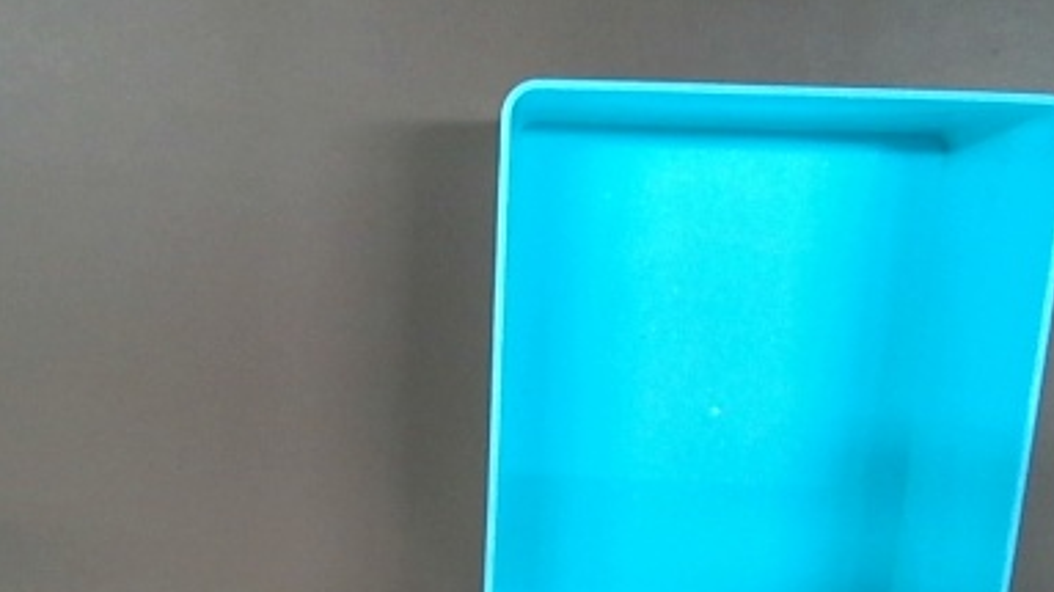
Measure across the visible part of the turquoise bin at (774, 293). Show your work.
True span ≈ 25.6 cm
Edges: (493, 424), (1029, 444)
Span in pixels = sqrt((1029 - 493)^2 + (444 - 424)^2) = 536 px
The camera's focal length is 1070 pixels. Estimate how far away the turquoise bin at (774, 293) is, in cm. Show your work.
Distance = focal length * true span / span in pixels = 1070 * 25.6 / 536 = 51.1 cm
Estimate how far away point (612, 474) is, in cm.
57.9
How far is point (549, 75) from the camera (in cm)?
53.4
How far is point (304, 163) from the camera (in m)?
0.547
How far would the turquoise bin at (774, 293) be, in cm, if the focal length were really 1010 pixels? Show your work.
Distance = focal length * true span / span in pixels = 1010 * 25.6 / 536 = 48.2 cm
